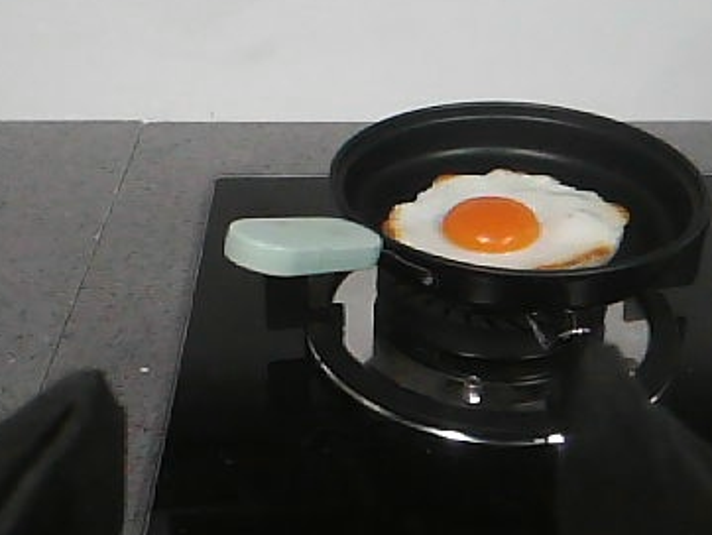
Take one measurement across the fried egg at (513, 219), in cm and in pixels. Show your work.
Physical size ≈ 9.9 cm
Opposite edges: (401, 203), (621, 236)
Apparent size = √((621 - 401)² + (236 - 203)²) = 222 px
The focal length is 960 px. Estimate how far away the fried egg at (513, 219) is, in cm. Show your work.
Depth = focal length × physical size / apparent size = 960 × 9.9 / 222 = 42.8 cm
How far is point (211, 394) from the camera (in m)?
0.427
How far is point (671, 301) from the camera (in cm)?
50.5
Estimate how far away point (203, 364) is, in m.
0.445
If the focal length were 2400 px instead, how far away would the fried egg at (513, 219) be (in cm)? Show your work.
Depth = focal length × physical size / apparent size = 2400 × 9.9 / 222 = 107.0 cm
